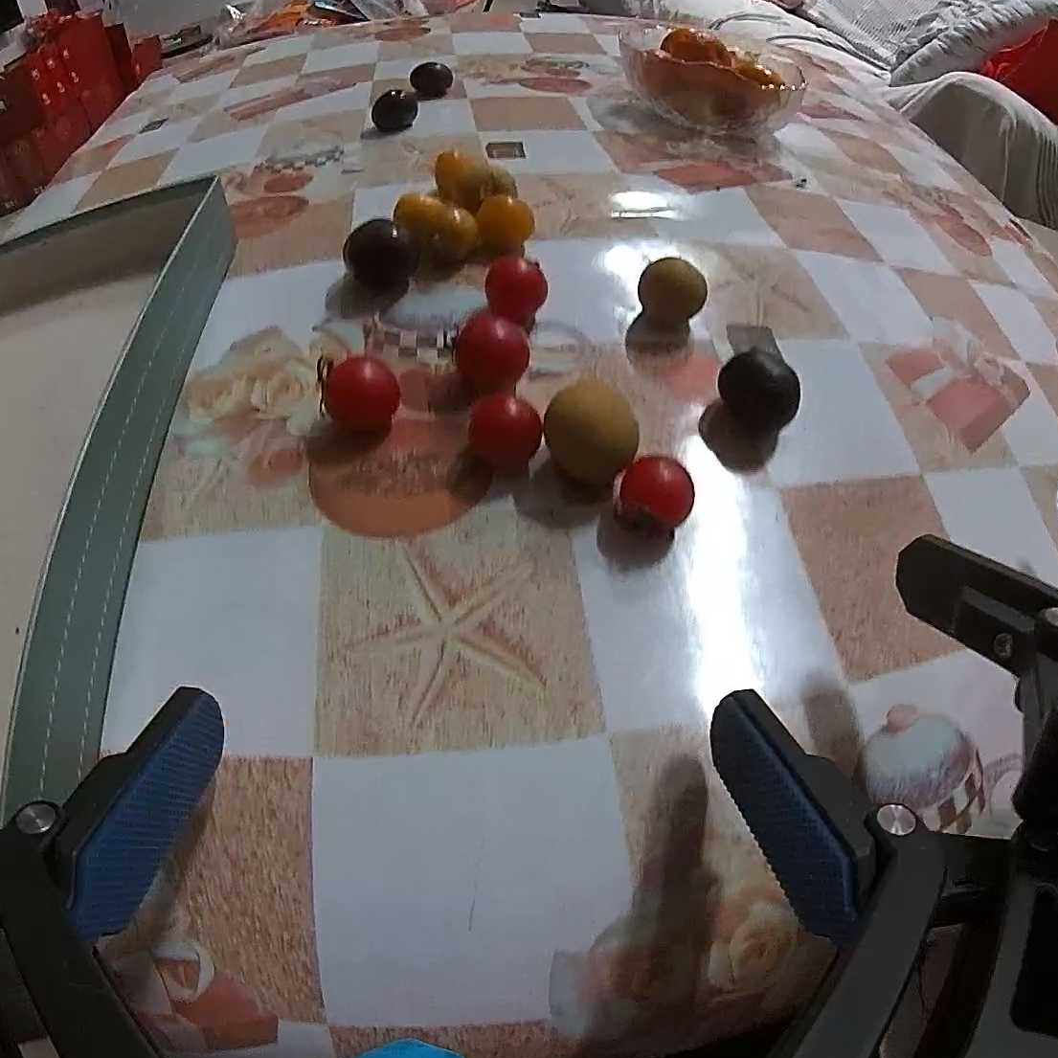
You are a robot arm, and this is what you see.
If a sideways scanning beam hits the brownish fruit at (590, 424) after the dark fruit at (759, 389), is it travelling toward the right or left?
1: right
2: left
2
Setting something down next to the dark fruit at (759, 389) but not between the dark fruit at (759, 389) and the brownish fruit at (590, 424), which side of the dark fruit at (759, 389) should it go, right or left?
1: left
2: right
2
